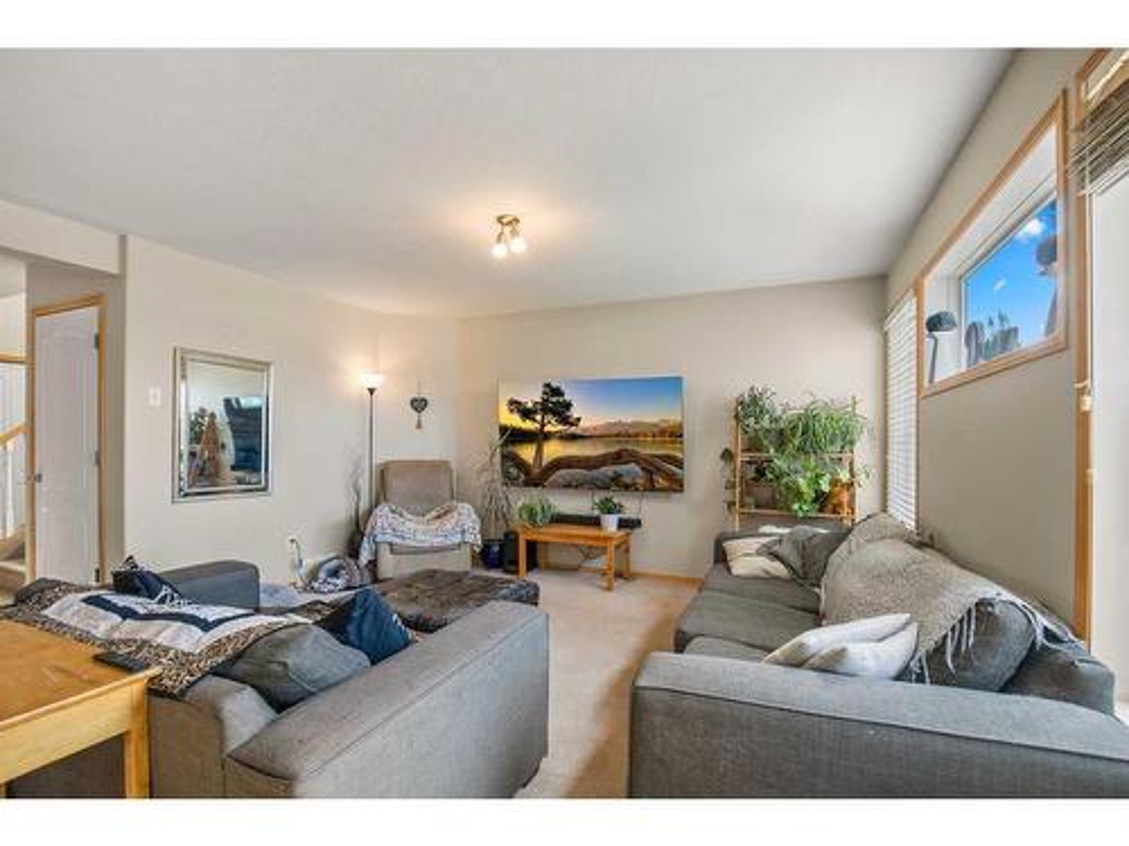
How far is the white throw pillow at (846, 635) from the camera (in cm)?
135.8
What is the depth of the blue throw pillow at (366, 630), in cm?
141.4
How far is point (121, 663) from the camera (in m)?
1.109
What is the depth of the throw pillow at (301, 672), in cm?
110.8
